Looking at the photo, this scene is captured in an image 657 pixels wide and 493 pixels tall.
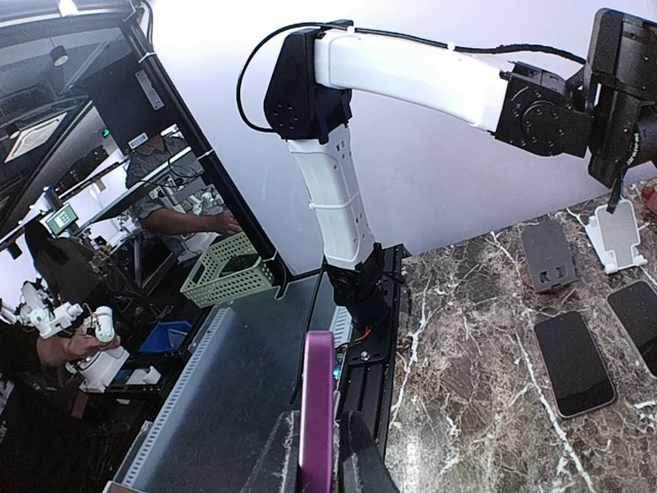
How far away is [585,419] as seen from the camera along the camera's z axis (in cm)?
27.0

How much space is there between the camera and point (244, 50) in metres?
0.58

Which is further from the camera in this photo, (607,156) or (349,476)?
(607,156)

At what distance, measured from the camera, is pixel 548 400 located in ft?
1.04

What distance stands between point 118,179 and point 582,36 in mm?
4194

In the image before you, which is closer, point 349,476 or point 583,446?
point 349,476

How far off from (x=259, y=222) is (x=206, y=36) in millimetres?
421

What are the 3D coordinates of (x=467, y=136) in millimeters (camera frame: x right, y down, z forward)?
(273, -204, 585)

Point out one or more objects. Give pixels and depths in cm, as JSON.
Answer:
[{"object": "phone", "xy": [317, 411], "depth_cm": 7.8}]

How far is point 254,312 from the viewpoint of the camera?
0.80 meters

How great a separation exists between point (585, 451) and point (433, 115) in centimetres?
56.1

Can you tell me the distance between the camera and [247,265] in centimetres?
97.1

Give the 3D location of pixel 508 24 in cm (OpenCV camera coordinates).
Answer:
(32.4, -38.0, 45.7)

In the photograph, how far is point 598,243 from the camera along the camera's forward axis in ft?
1.41

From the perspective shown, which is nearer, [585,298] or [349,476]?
[349,476]

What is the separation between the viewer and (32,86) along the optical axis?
312.1 centimetres

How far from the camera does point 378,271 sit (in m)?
0.52

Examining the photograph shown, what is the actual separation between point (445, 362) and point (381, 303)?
150mm
